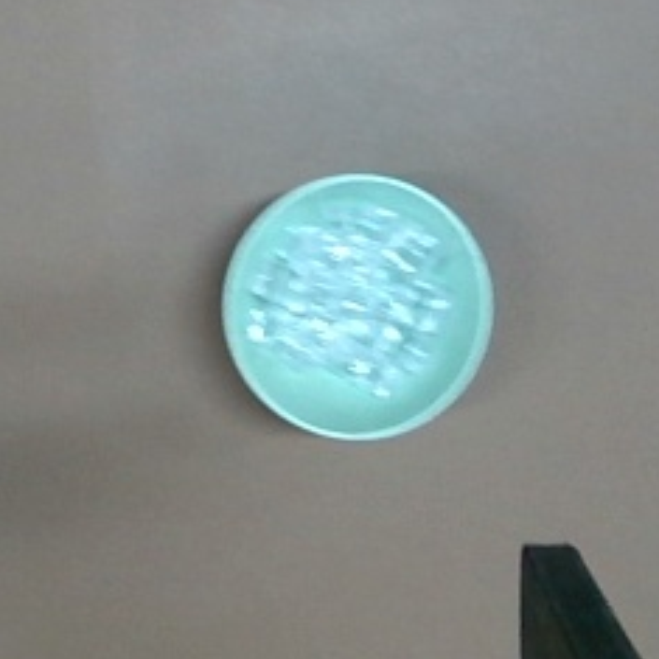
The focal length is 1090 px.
Q: Let me know whether the mint-green bowl exceeds 3 in in width. (yes/no)
A: Yes
